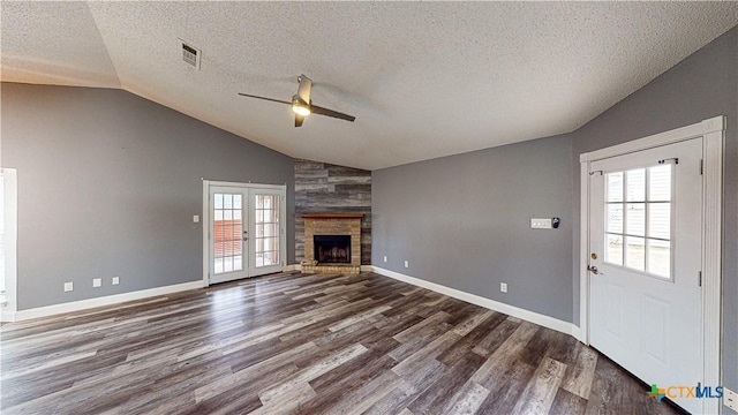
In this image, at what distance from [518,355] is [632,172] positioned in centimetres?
201

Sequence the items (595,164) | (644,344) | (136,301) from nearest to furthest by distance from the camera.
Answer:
(644,344) → (595,164) → (136,301)

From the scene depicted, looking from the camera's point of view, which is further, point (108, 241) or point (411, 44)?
point (108, 241)

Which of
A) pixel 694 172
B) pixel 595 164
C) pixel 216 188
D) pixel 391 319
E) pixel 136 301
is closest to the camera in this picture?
pixel 694 172

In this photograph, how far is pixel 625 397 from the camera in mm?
1921

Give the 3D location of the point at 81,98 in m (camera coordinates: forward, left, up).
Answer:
(3.57, 4.18, 1.58)

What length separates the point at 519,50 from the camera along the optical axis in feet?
5.71

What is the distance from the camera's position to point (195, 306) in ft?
12.0

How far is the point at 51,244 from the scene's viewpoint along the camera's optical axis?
3.40 meters

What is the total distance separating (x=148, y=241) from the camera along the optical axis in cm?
406

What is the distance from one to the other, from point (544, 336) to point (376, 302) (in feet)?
7.08

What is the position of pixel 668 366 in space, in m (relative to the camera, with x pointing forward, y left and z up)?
(1.89, -2.30, -1.22)

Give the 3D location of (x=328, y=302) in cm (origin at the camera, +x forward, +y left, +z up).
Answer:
(381, 64, -148)

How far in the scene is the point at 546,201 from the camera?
3.09 metres

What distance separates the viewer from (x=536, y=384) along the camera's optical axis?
206 centimetres

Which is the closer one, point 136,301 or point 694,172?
point 694,172

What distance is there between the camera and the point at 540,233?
3.14 meters

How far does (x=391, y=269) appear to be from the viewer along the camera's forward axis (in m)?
5.33

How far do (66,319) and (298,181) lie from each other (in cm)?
404

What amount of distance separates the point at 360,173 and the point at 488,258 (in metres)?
3.33

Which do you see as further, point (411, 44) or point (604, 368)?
point (604, 368)

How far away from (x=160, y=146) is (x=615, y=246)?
20.8 ft

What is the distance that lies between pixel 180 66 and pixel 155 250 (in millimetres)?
3041
